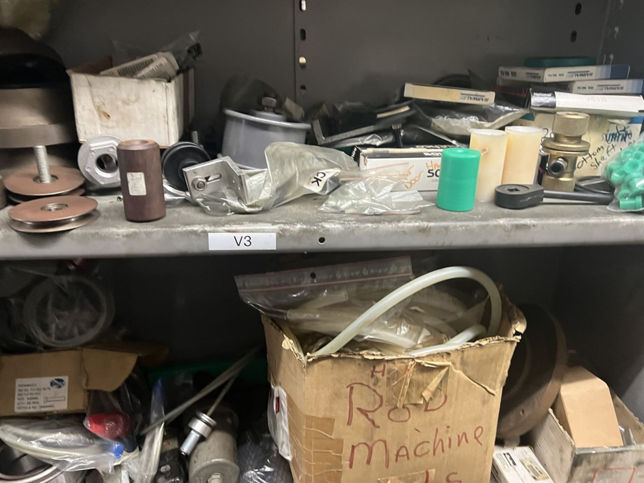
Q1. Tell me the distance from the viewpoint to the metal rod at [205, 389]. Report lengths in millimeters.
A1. Somewhere near 1032 mm.

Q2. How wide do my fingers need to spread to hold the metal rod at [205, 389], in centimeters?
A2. About 0.9 cm across.

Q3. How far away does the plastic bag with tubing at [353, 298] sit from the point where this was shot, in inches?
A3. I'd estimate 35.7 in.

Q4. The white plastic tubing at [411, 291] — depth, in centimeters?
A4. Maybe 82.7 cm.

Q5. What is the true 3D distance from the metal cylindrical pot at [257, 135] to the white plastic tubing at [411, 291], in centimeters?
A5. They're about 26.8 cm apart.

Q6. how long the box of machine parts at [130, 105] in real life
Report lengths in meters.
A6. It's about 0.144 m long.

